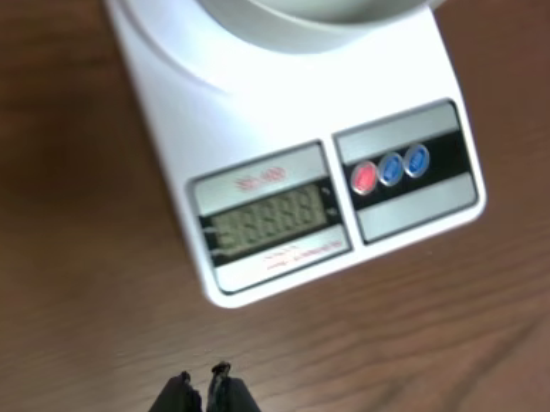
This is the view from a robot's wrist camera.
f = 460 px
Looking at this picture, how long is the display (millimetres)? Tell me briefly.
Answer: I'd put the display at 54 mm.
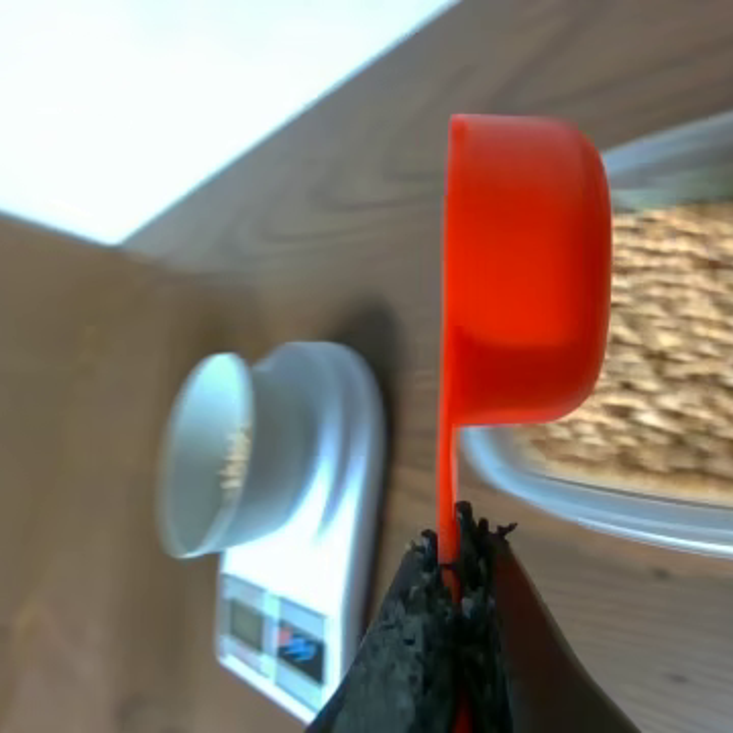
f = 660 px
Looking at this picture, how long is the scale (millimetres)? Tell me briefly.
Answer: I'd put the scale at 219 mm.
